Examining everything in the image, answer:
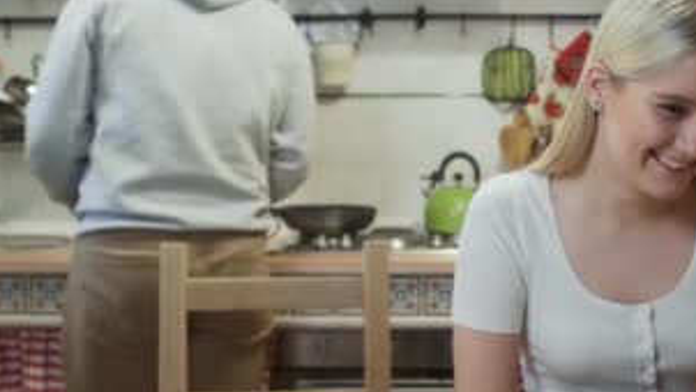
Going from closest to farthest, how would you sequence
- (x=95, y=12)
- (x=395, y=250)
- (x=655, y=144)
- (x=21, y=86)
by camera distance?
(x=655, y=144)
(x=95, y=12)
(x=395, y=250)
(x=21, y=86)

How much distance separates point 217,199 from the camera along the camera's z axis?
1928 mm

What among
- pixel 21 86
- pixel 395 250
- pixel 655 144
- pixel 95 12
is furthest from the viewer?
pixel 21 86

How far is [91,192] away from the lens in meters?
1.92

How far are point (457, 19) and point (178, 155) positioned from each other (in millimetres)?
1141

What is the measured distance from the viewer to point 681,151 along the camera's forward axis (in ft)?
3.55

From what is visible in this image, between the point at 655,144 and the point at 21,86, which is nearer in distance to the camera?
the point at 655,144

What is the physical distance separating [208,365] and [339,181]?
38.7 inches

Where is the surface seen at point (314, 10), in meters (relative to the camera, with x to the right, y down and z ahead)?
(-0.09, -0.50, 2.77)

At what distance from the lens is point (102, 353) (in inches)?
75.4

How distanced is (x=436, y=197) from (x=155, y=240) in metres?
0.85

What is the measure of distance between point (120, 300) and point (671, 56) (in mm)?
1174

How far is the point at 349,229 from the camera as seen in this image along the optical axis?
242cm

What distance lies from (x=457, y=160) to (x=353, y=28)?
1.49 ft

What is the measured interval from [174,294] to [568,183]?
0.51 m

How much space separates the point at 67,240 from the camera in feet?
9.05

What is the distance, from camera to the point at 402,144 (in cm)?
278

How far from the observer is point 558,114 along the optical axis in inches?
106

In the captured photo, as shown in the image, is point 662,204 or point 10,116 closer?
point 662,204

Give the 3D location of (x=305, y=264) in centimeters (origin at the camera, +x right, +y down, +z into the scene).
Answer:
(-9, 15, 220)

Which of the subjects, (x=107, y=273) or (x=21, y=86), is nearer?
(x=107, y=273)

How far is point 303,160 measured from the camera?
2122 millimetres

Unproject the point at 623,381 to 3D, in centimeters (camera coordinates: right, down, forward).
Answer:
(31, 21, 113)
